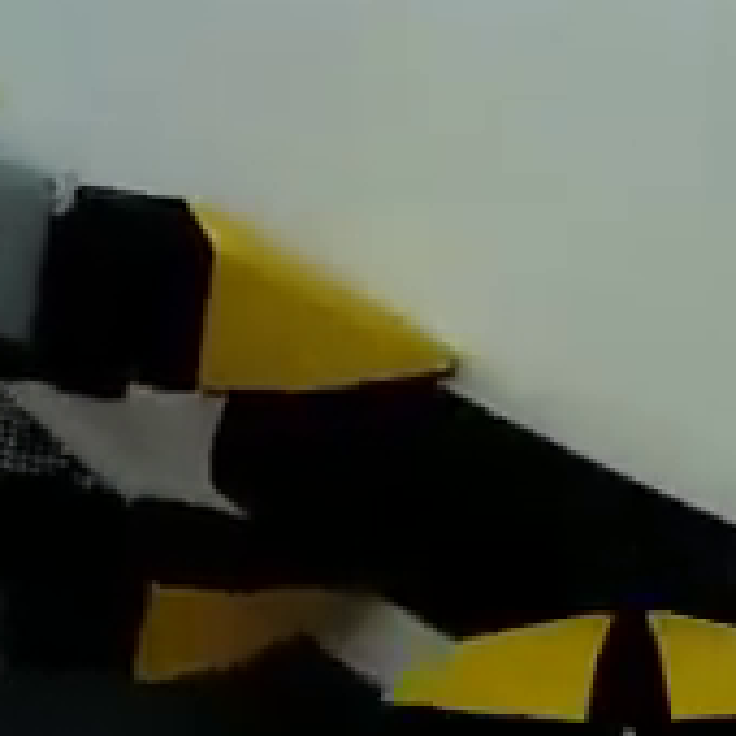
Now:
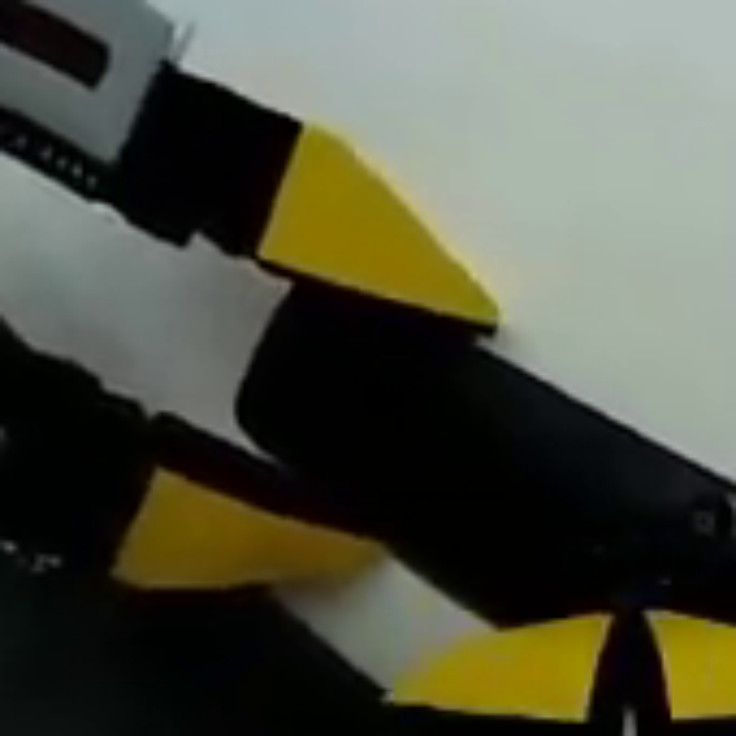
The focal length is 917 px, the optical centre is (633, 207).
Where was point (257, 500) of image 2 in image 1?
[245, 585]
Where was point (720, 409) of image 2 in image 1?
[692, 426]
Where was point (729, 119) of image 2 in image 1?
[674, 115]
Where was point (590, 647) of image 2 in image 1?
on the gripper
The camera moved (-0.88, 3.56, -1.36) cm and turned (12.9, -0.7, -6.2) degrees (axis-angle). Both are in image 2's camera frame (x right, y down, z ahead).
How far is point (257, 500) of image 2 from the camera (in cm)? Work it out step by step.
Match in image 1: (245, 585)
Lens distortion: too large to triangulate
Depth by eye ≈ 13.0 cm
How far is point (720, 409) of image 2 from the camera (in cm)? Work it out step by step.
Match in image 1: (692, 426)
Lens distortion: small
Without the rotation = (692, 426) rotated by (-12.9, 0.7, 6.2) degrees = (671, 667)
Parallax in y = 667 − 409 = 258 px
Pixels from centre = 667 − 207 = 460 px
Depth = (focal length × move down − pixels from centre × move ahead) ÷ parallax = (917 × 3.56 − 460 × (-1.36)) ÷ 258 = (3264.52 − (-625.6)) ÷ 258 = 3890.12 ÷ 258 = 15.1 cm
